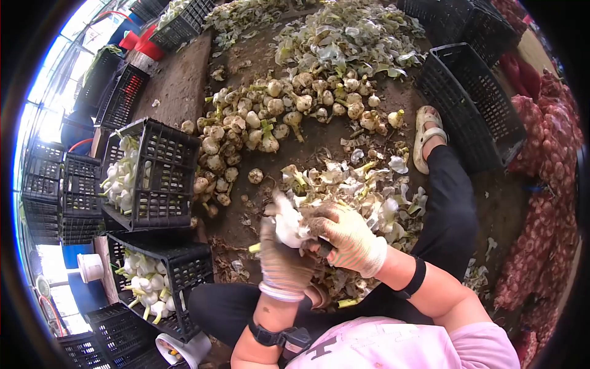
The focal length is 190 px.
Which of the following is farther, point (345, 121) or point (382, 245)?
point (345, 121)

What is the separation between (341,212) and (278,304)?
0.538 feet

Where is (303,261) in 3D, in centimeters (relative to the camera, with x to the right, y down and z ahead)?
(0.4, 10.6, 27.8)

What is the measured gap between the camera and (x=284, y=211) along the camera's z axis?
247 millimetres

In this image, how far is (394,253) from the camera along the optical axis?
25.4cm

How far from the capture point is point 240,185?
677mm

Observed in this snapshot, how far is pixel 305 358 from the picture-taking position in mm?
197

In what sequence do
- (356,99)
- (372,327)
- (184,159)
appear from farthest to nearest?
1. (356,99)
2. (184,159)
3. (372,327)

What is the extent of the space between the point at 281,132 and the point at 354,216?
0.464m

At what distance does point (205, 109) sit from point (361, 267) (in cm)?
84.3

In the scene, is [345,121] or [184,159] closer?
[184,159]

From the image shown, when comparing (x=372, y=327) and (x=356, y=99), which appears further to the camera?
(x=356, y=99)

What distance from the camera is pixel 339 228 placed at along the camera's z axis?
22.7cm

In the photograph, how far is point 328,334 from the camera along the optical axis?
0.883 feet

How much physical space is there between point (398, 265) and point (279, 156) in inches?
20.96

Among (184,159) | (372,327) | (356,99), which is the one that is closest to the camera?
(372,327)

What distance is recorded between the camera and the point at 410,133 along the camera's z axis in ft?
1.894

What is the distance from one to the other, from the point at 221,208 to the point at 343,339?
2.040 feet

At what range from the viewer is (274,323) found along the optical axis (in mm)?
237

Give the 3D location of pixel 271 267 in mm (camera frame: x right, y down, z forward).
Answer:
(-42, 108, 254)

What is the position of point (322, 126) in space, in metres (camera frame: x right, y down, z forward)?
(0.075, -0.231, 0.633)

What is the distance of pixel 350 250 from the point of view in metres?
0.227

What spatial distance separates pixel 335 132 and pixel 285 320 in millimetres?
569
